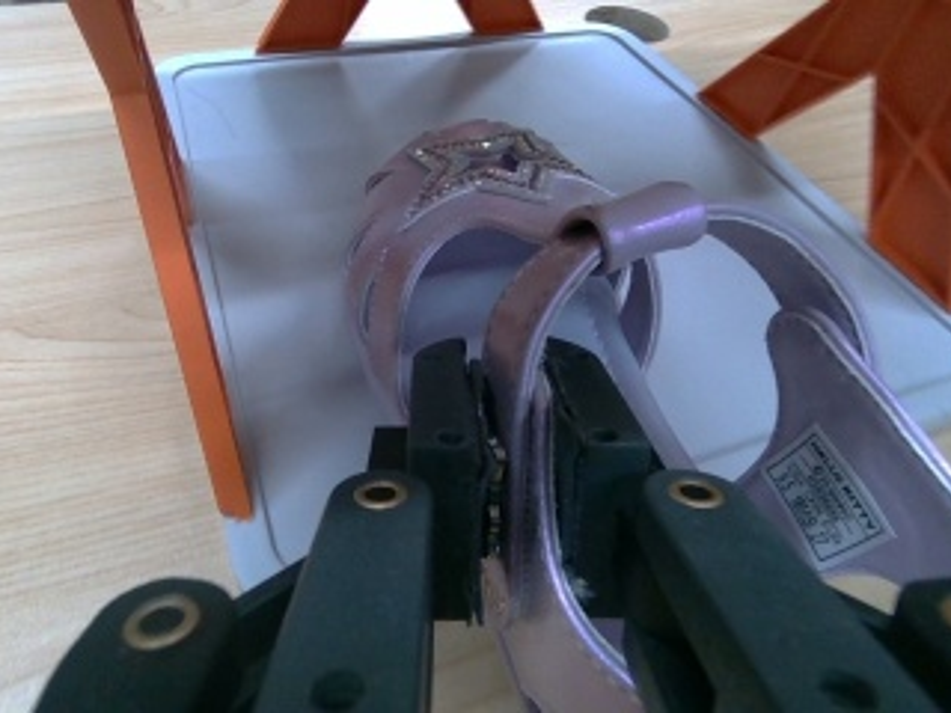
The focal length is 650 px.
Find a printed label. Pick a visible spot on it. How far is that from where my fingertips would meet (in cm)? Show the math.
Where the fingertips would meet: at (489, 399), depth ≈ 11.4 cm
Printed label: at (830, 503), depth ≈ 11.4 cm
Ahead = object depth − fingertip depth = 11.4 − 11.4 = 0.0 cm
Right of the fingertips ≈ 6.1 cm
Down from the fingertips ≈ 1.9 cm
Straight-line distance = √(ahead² + right² + down²) = √(0.0² + 6.1² + 1.9²) = 6.4 cm
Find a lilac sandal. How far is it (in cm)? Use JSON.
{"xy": [545, 283], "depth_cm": 8.9}
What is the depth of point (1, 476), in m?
0.163
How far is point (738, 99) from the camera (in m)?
0.278
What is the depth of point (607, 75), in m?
0.311
